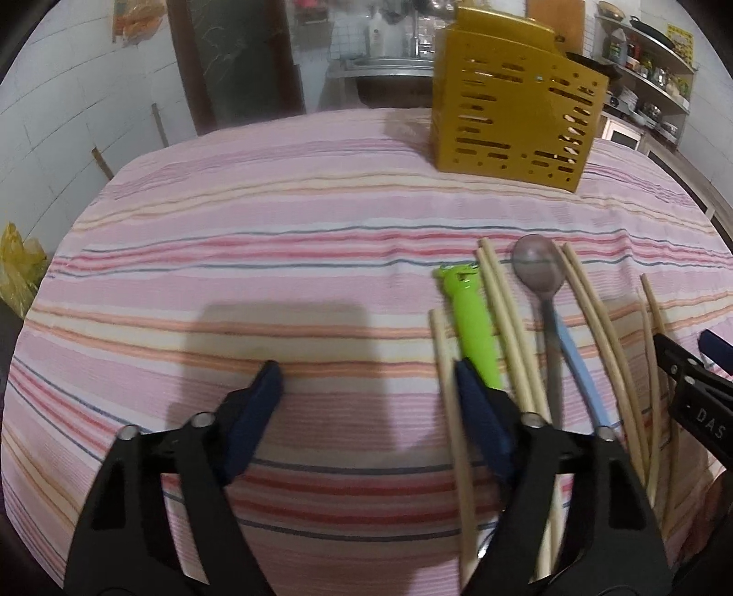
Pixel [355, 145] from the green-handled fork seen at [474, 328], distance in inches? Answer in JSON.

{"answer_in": 8.7}

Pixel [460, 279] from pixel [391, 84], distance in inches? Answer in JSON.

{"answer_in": 37.9}

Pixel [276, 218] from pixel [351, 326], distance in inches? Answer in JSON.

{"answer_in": 4.0}

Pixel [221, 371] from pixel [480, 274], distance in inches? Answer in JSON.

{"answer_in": 5.7}

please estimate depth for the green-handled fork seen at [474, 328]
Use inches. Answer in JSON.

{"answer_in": 4.8}

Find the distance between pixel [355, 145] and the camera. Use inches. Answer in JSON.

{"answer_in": 10.1}

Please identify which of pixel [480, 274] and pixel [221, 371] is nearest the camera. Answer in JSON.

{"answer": "pixel [221, 371]"}

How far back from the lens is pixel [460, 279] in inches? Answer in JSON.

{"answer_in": 5.4}

